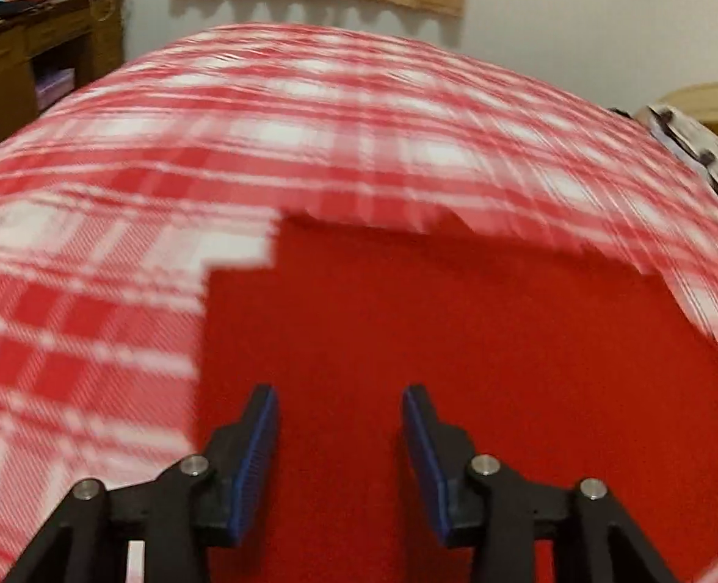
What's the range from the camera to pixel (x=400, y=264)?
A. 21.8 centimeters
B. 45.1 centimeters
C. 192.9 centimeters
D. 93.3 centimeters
A.
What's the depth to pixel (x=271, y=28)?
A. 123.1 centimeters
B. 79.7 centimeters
B.
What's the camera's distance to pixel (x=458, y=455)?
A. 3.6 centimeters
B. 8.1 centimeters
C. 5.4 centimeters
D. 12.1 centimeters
B.
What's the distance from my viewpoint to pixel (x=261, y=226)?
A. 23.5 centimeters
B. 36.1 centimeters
A.
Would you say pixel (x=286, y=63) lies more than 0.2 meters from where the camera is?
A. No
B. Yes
B.
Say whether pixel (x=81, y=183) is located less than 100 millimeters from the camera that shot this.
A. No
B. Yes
A.
